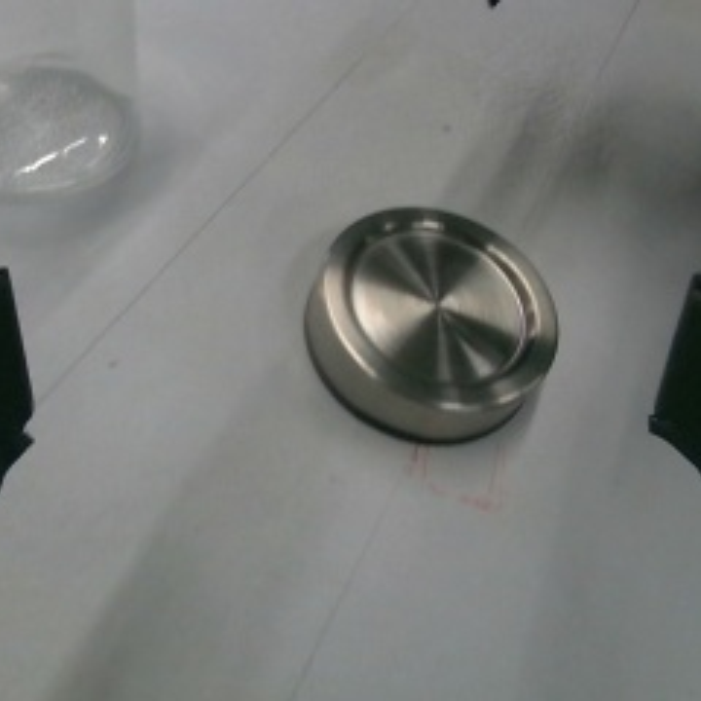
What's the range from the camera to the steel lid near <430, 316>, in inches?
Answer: 7.1 in
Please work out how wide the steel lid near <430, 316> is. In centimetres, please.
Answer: 6.7 cm
